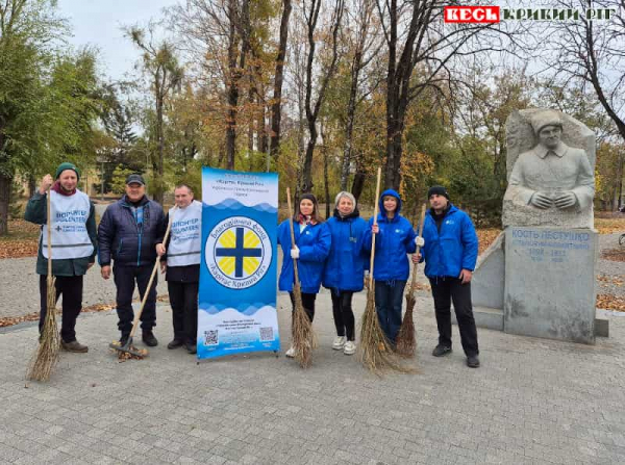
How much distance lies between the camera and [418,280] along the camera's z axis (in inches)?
393

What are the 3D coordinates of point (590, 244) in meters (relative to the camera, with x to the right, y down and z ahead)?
(3.10, 0.14, 4.95)

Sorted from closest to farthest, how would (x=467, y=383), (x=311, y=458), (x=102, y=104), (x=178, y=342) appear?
(x=311, y=458)
(x=467, y=383)
(x=178, y=342)
(x=102, y=104)

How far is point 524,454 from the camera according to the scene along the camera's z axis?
2707 millimetres

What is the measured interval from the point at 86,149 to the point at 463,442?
23197 millimetres

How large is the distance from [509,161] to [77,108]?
18.2 metres

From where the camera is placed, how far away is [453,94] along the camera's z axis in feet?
44.5

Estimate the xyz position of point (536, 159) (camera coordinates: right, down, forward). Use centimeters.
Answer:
(272, -88, 538)

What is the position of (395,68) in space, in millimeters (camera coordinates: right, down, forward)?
(2596, -5159, 13891)

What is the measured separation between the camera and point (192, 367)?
13.3 ft

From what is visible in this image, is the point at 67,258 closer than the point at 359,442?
No

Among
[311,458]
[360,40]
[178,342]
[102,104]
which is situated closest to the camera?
[311,458]

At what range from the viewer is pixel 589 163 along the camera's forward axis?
5.11 metres

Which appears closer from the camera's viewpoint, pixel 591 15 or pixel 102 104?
pixel 591 15

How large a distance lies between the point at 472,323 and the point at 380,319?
2.87 ft

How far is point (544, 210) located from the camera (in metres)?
5.25

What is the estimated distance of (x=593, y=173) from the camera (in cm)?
510

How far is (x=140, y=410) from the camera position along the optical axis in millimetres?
3199

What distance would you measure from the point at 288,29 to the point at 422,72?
5385 mm

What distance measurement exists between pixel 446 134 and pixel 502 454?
19625mm

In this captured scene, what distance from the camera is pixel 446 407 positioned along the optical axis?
3320 mm

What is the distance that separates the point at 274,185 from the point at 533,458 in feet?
10.3

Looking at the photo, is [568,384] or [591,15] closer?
[568,384]
